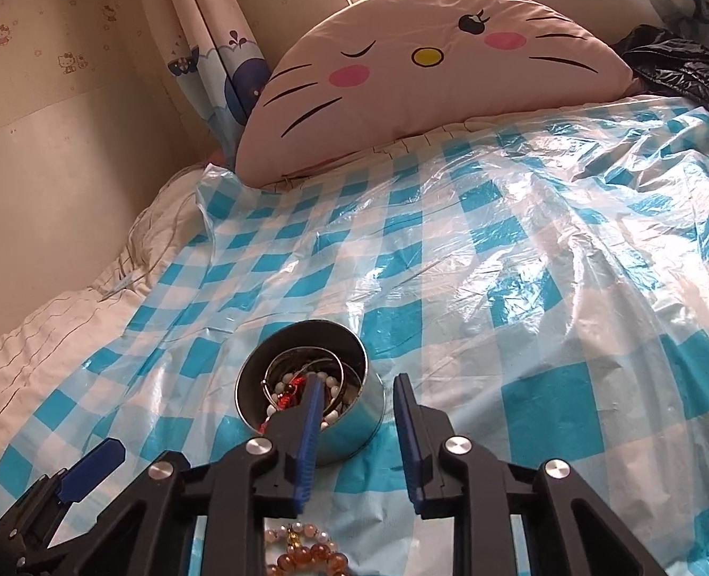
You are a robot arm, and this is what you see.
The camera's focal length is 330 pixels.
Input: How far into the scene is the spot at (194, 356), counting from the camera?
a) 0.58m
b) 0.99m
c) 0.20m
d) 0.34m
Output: d
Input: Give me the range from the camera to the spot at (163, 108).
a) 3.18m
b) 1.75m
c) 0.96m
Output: c
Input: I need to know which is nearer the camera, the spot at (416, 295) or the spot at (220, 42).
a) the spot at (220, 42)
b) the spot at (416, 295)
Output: b
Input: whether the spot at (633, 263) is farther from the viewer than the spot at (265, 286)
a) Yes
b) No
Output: b
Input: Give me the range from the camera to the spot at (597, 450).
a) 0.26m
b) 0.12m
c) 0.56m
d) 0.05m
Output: b
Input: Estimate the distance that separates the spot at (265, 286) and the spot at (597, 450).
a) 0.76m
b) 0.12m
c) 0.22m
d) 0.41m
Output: d
